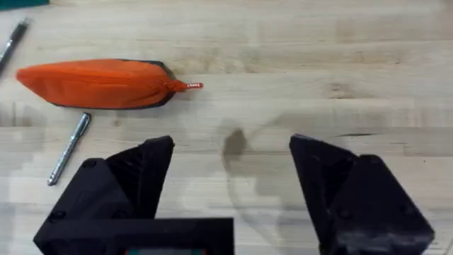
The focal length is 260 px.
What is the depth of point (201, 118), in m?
0.438
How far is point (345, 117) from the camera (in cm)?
41.1
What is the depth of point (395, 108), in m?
0.404
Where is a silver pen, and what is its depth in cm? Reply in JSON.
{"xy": [69, 148], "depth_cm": 45.3}
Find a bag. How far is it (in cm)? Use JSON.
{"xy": [95, 83], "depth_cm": 36.6}
